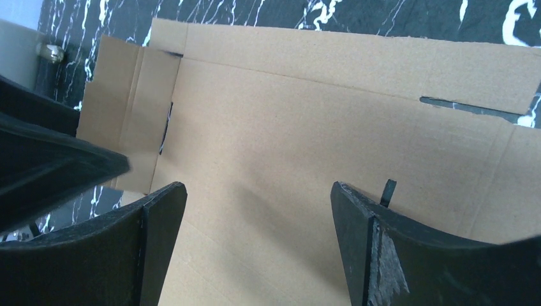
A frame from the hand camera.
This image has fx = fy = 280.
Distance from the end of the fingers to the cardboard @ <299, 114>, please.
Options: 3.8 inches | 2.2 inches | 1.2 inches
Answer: 2.2 inches
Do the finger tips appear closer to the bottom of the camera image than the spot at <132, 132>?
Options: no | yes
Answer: yes
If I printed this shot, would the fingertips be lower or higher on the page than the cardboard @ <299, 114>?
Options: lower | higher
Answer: lower
